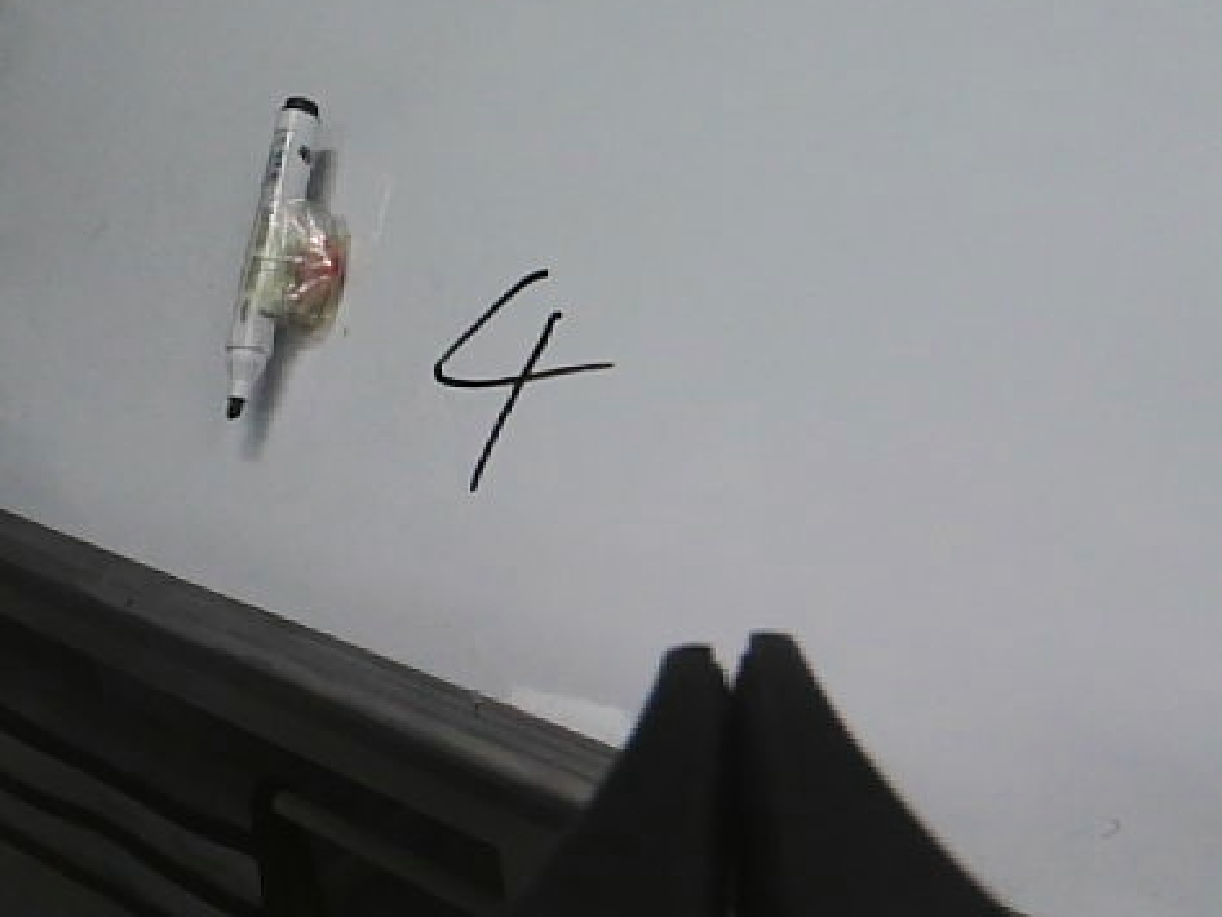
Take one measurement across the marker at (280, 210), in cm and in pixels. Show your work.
Real size: about 13.1 cm
Edges: (234, 418), (306, 98)
Apparent size = sqrt((306 - 234)^2 + (418 - 98)^2) = 328 px
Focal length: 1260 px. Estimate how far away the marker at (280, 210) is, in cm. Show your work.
Distance = focal length * real size / apparent size = 1260 * 13.1 / 328 = 50.3 cm
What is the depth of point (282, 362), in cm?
48.4
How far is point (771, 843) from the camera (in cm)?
8.3
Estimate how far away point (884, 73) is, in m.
0.40
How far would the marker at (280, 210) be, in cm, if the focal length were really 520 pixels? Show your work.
Distance = focal length * real size / apparent size = 520 * 13.1 / 328 = 20.8 cm
